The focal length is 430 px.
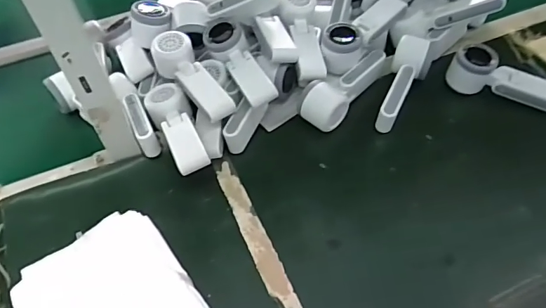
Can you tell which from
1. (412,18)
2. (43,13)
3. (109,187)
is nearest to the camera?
(43,13)

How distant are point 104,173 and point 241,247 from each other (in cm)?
22.1

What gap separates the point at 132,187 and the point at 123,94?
0.495 feet

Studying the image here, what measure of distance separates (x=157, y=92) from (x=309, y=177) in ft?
0.806

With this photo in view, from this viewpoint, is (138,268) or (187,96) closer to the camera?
(138,268)

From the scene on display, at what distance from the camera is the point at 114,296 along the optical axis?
1.461 ft

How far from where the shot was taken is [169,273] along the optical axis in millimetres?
459

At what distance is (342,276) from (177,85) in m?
0.343

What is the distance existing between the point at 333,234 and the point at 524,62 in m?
0.430

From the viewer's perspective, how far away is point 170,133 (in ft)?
1.881

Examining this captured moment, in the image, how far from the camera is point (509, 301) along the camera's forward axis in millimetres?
450

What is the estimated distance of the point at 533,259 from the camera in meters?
0.510

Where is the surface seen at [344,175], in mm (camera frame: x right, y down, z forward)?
(91, 28, 551)

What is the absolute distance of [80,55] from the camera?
1.570 ft

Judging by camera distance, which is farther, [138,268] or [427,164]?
[427,164]

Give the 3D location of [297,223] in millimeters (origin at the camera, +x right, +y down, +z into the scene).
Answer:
(31, 88, 548)

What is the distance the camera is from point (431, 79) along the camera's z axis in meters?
0.685

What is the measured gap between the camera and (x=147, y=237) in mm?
491

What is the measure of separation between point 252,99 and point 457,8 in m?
0.344

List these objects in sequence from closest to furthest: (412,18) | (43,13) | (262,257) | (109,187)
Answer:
1. (43,13)
2. (262,257)
3. (109,187)
4. (412,18)

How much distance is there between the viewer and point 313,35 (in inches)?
26.45

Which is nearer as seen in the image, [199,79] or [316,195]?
[316,195]

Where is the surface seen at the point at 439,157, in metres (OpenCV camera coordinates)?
(0.229, 0.006, 0.596)
